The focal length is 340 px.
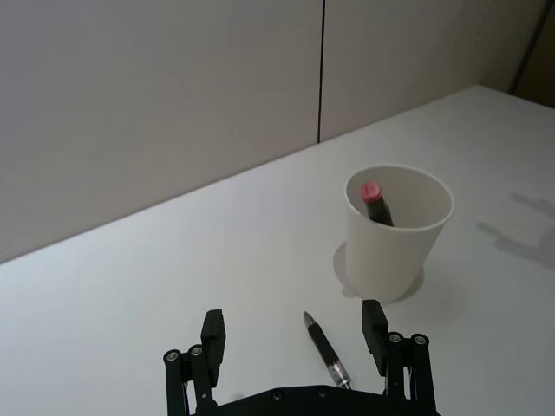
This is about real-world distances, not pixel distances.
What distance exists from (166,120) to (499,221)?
16.46 inches

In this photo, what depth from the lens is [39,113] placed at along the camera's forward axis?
33.0cm

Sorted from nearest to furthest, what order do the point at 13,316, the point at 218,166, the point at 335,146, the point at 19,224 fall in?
the point at 13,316 → the point at 19,224 → the point at 218,166 → the point at 335,146

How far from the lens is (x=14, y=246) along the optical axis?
1.252 feet

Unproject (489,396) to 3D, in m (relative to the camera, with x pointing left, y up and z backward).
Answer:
(-0.162, -0.149, -0.261)

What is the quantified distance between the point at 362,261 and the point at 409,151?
1.021 ft

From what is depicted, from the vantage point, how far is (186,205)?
1.457 ft

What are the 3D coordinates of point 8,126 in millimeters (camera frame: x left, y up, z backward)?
(257, 72, -321)

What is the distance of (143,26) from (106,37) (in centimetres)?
3.8

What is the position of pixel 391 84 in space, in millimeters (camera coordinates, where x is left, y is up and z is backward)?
(-194, 204, -586)

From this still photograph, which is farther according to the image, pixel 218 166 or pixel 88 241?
pixel 218 166

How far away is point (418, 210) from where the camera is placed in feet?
1.007

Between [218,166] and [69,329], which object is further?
[218,166]

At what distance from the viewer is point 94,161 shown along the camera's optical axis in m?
0.383

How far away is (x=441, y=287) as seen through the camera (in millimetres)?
337

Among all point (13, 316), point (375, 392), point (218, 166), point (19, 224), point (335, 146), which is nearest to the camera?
point (375, 392)

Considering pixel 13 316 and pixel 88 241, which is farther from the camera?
pixel 88 241

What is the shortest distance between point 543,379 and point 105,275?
408 mm

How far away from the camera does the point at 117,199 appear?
422 mm

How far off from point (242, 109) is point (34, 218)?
276 millimetres

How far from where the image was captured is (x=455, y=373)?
27.3 cm

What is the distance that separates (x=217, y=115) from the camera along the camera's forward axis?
1.434 feet

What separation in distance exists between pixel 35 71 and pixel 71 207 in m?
0.153
